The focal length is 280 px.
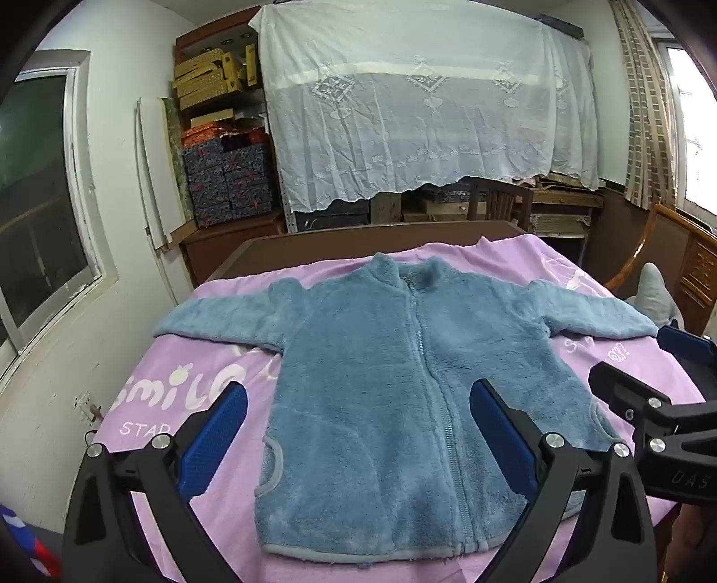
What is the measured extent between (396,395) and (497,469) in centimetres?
12.5

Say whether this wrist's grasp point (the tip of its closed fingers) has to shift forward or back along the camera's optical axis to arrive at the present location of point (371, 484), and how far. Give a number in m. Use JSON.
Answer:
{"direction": "forward", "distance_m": 0.054}

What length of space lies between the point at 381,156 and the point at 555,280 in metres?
0.992

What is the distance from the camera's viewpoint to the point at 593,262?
126.7 centimetres

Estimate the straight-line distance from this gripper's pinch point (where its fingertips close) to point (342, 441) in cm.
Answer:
12.6

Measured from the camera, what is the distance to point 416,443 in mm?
214

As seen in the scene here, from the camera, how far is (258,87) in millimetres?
1097

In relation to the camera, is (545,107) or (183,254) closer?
(545,107)

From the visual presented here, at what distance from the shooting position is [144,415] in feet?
0.824

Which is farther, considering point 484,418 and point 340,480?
point 340,480

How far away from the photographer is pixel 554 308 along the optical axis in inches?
14.00

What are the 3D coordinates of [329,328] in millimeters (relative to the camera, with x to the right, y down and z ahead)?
(-40, 32, 364)

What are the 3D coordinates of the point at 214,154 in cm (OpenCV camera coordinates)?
(-81.6, -84.3, 122.6)

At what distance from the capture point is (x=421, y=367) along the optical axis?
29.8 centimetres

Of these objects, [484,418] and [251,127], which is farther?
[251,127]

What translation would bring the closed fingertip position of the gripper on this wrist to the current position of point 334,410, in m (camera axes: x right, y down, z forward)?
(-0.024, 0.068, 0.124)

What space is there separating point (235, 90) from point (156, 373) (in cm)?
149.9

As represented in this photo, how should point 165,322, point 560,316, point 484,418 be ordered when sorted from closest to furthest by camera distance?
point 484,418, point 560,316, point 165,322

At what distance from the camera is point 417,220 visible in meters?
1.380

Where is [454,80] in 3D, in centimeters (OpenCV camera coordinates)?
(45.7, -107.9, 93.4)

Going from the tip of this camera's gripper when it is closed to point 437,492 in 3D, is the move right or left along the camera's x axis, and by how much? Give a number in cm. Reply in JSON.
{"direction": "right", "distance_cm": 6.1}

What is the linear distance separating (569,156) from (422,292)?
1.467 m

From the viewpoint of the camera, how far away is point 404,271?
46.3 centimetres

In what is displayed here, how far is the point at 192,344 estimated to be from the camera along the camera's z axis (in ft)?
1.235

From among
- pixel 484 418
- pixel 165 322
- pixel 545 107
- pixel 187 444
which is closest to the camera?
pixel 187 444

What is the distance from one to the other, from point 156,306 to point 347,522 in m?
1.436

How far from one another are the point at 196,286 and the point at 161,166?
0.759 m
